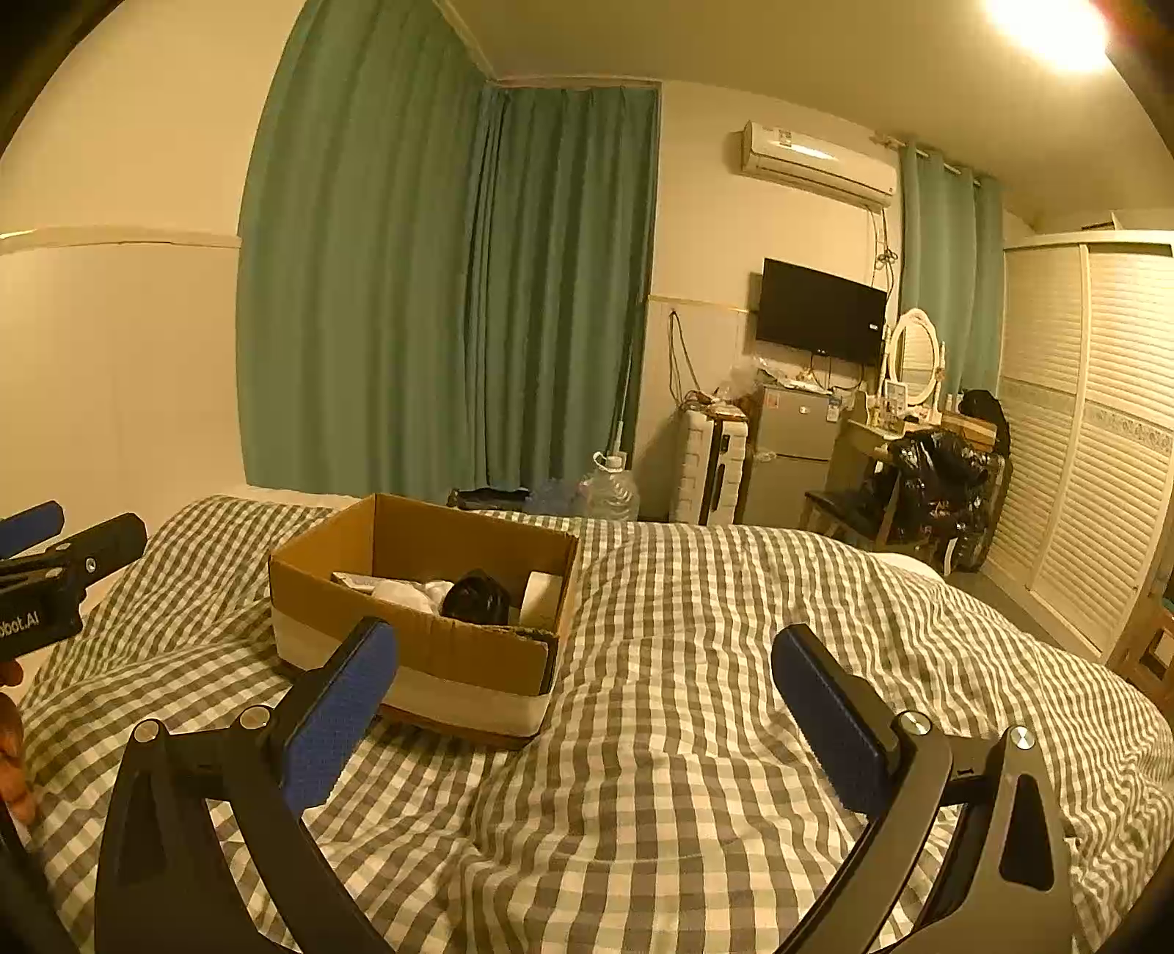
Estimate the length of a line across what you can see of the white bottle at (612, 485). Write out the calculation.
Real size ≈ 22.2 cm
Opposite edges: (581, 483), (637, 488)
Apparent size = √((637 − 581)² + (488 − 483)²) = 56 px
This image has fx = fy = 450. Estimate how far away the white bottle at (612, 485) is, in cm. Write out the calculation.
Distance = focal length × real size / apparent size = 450 × 22.2 / 56 = 178.4 cm
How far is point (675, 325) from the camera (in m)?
2.086
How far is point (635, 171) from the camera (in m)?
1.880
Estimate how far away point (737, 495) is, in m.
1.874
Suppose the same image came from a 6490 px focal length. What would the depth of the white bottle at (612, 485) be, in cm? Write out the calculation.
Distance = focal length × real size / apparent size = 6490 × 22.2 / 56 = 2572.8 cm
